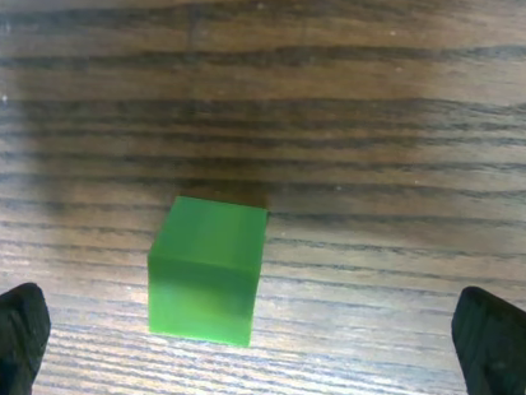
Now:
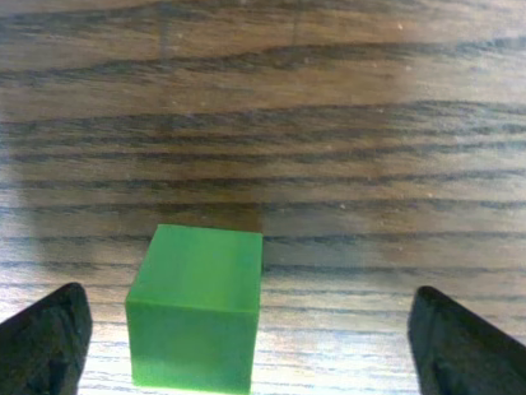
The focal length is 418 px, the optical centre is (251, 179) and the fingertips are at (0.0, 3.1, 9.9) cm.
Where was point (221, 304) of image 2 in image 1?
[228, 263]
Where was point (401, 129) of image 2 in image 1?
[391, 122]
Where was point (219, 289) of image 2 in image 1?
[226, 254]
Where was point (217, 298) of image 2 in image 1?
[225, 258]
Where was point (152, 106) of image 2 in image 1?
[177, 92]
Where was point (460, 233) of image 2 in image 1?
[441, 218]
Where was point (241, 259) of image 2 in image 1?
[247, 229]
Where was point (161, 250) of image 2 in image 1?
[177, 219]
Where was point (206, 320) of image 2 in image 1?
[215, 275]
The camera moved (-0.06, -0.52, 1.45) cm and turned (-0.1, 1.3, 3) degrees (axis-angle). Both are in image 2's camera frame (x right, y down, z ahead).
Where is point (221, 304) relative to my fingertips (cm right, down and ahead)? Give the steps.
Same point in image 1: (228, 263)
Lens distortion: small
Corrected for the turn = (228, 263) rotated by (0.1, -1.3, -3) degrees = (223, 264)
Shift in y = 264 − 304 = -40 px
Pixels from centre = 264 − 179 = 85 px
Depth = (focal length × move down − pixels from centre × move ahead) ÷ shift = (418 × (-0.52) − 85 × 1.45) ÷ (-40) = (-217.36 − 123.25) ÷ (-40) = -340.61 ÷ (-40) = 8.5 cm
Right of the camera = (x − centre x) × depth ÷ focal length = (221 − 251) × 8.5 ÷ 418 = -0.6 cm
Down from the camera = (y − centre y) × depth ÷ focal length = (304 − 179) × 8.5 ÷ 418 = 2.5 cm
Offset = (right, down, depth) − fingertips = (-0.6, 2.5, 8.5) − (0.0, 3.1, 9.9) = (-0.6, -0.6, -1.4) cm
Between the fingers? maybe
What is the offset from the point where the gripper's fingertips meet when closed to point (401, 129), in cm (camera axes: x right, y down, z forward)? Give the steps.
Same point in image 1: (391, 122)
Lens distortion: small
Corrected for the turn = (391, 122) rotated by (0.1, -1.3, -3) degrees = (377, 115)
Shift in x = 377 − 401 = -24 px
Pixels from centre = 377 − 251 = 126 px
Depth = (focal length × move right − pixels from centre × move ahead) ÷ shift = (418 × (-0.06) − 126 × 1.45) ÷ (-24) = (-25.08 − 182.7) ÷ (-24) = -207.78 ÷ (-24) = 8.7 cm
Right of the camera = (x − centre x) × depth ÷ focal length = (401 − 251) × 8.7 ÷ 418 = 3.1 cm
Down from the camera = (y − centre y) × depth ÷ focal length = (129 − 179) × 8.7 ÷ 418 = -1.0 cm
Offset = (right, down, depth) − fingertips = (3.1, -1.0, 8.7) − (0.0, 3.1, 9.9) = (3.1, -4.1, -1.2) cm
Between the fingers? no
